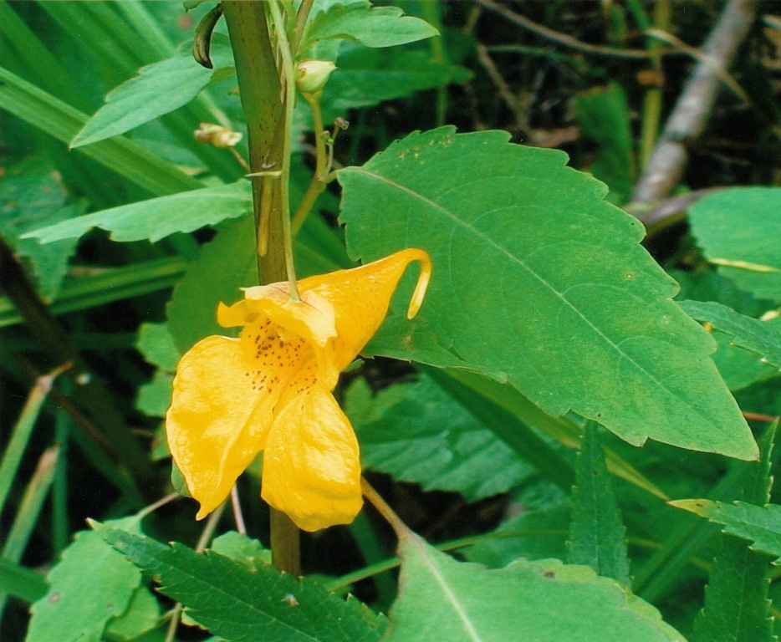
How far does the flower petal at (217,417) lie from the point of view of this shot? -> The depth is 0.114 m.
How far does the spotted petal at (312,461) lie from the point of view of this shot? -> The depth is 0.108 m.
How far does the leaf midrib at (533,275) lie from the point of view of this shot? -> The depth is 0.122 m.
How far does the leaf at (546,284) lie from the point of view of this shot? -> The depth is 0.122 m.
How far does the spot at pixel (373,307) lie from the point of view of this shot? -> The depth is 0.116 m.
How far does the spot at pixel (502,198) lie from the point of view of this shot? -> The depth is 0.126 m.
